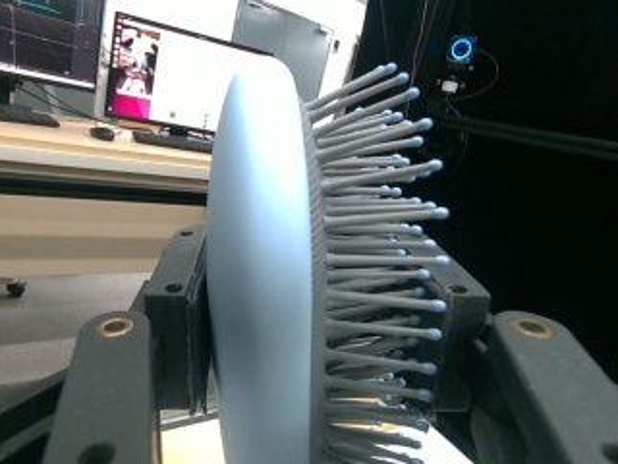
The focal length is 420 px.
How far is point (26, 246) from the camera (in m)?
1.230
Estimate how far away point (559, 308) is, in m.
1.047
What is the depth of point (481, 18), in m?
1.220
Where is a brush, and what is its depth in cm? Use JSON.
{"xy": [294, 225], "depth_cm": 7.2}
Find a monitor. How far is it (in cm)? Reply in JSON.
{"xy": [16, 39], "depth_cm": 134.5}
